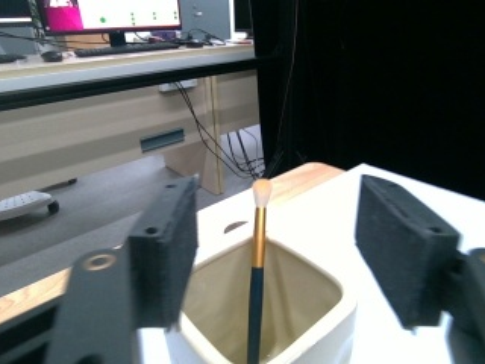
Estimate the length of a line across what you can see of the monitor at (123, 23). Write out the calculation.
Real span ≈ 58.8 cm
Endpoints: (43, 23), (181, 23)
Span in pixels = 181 - 43 = 138 px
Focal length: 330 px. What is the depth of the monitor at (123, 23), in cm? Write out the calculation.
Depth = focal length * real span / span in pixels = 330 * 58.8 / 138 = 140.6 cm
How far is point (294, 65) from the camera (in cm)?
120.3
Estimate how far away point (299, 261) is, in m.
0.19
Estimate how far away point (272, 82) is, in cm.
125.9
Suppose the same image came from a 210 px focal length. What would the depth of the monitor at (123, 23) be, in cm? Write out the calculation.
Depth = focal length * real span / span in pixels = 210 * 58.8 / 138 = 89.5 cm
